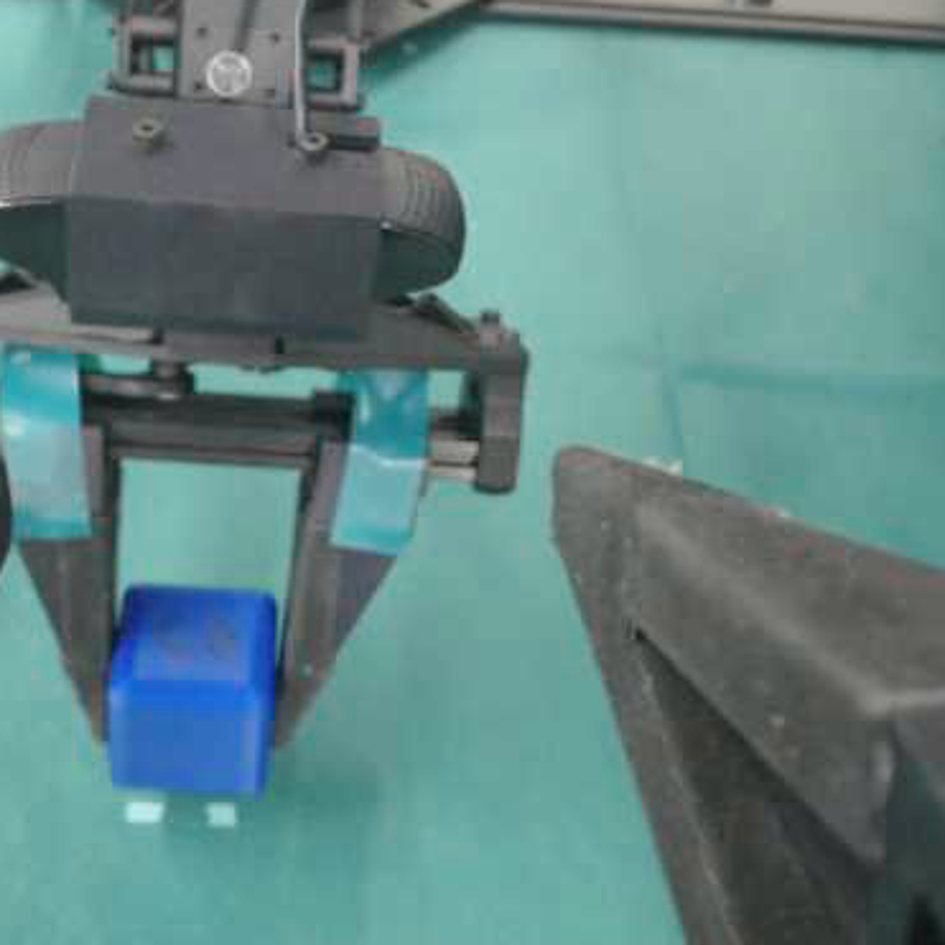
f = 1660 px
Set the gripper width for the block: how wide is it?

3.6 cm

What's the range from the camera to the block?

35.5 cm

